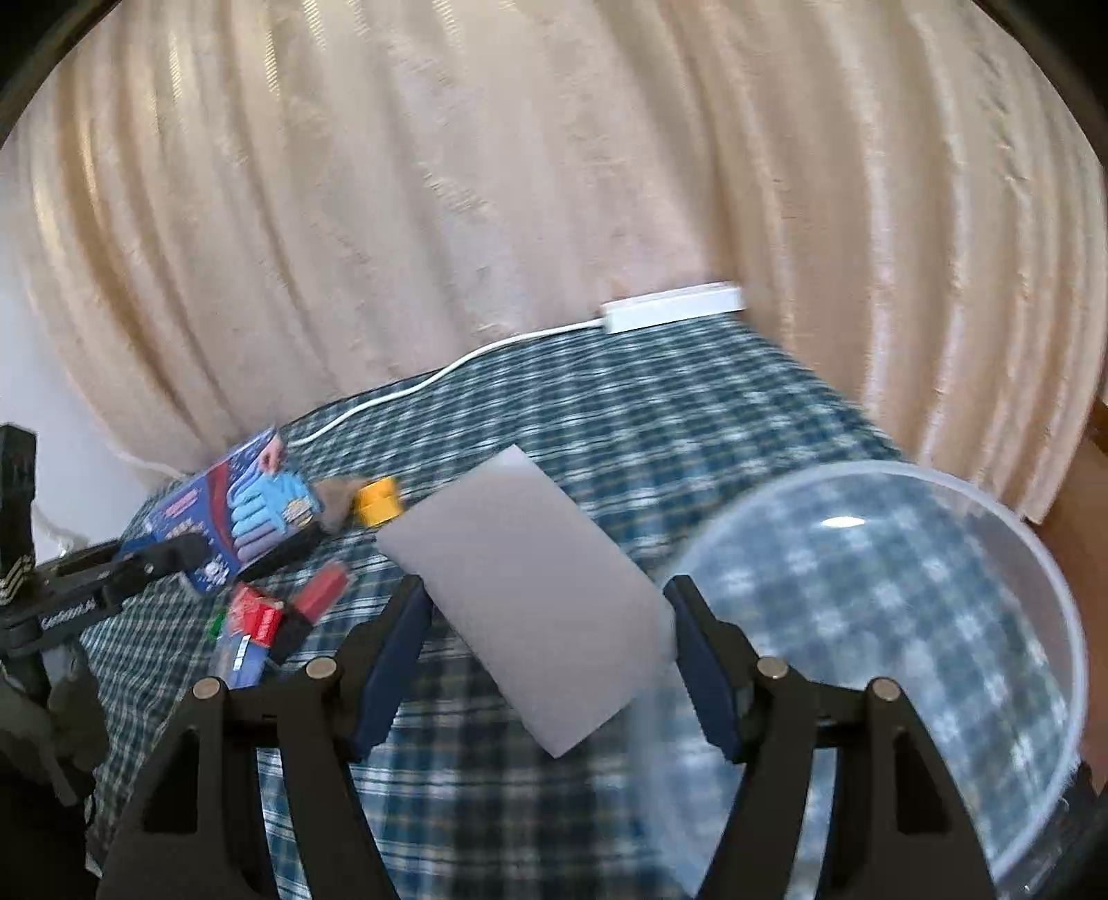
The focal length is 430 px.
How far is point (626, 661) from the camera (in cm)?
9.5
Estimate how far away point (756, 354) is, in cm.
36.1
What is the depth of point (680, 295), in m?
0.464
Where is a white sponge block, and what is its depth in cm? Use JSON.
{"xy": [534, 589], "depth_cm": 10.7}
